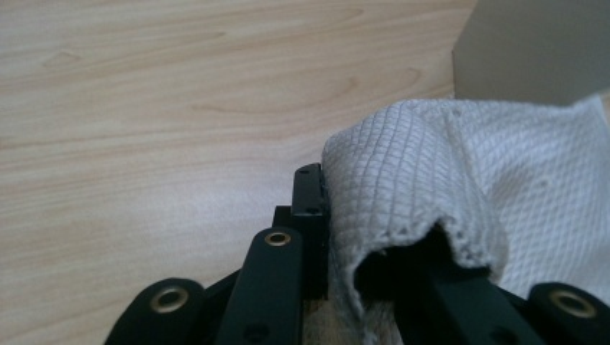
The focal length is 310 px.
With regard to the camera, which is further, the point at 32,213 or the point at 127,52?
the point at 127,52

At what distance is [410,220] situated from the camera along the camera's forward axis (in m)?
0.07

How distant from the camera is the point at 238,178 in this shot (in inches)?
6.42

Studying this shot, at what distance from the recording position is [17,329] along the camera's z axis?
131 millimetres

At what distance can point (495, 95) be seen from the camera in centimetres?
16.1

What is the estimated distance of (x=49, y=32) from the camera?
0.21 metres

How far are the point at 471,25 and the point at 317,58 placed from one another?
0.09 meters

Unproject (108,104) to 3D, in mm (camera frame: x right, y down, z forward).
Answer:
(-116, -41, 182)

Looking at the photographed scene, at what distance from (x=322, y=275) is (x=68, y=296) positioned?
4.89 inches

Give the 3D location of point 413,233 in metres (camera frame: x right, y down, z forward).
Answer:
(0.023, 0.013, 0.067)

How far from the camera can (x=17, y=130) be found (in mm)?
173

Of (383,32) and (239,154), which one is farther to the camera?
(383,32)

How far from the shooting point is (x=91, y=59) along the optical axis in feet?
0.65

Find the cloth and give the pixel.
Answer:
[502,178]

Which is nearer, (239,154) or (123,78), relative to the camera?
(239,154)

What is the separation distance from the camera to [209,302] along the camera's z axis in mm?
62

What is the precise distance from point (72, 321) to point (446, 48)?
25.4 cm

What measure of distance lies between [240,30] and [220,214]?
130 mm
